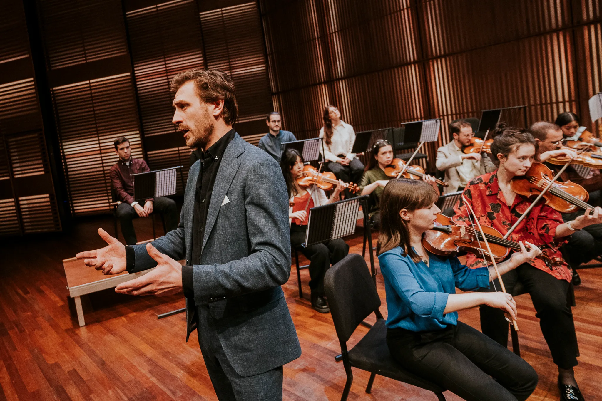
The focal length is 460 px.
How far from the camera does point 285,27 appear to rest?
902 cm

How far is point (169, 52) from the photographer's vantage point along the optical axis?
8977mm

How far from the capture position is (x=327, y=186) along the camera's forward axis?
4.67m

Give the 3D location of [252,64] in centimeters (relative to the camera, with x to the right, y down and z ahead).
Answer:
(-94, -266, 904)

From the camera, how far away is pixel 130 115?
909cm

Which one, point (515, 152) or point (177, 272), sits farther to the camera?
point (515, 152)

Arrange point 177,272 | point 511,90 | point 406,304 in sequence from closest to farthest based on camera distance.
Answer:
point 177,272, point 406,304, point 511,90

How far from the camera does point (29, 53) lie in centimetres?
821

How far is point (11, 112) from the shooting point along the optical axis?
27.6 feet

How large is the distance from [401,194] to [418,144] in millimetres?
5204

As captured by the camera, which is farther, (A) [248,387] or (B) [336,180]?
(B) [336,180]

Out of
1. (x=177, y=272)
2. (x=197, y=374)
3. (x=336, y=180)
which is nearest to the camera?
(x=177, y=272)

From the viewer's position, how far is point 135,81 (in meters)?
9.13

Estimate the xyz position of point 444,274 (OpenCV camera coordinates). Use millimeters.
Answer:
(596, 308, 1933)

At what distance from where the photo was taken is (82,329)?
3959 mm

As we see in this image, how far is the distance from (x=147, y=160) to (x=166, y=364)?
6828mm

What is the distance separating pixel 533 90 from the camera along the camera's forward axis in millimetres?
5863

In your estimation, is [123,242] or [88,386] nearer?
[88,386]

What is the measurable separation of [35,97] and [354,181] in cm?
600

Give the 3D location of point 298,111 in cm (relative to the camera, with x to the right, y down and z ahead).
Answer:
(-4, -180, 934)

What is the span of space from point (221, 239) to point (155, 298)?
11.9 ft

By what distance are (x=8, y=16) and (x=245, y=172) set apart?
9.14 metres

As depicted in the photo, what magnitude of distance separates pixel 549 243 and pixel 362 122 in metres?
5.97
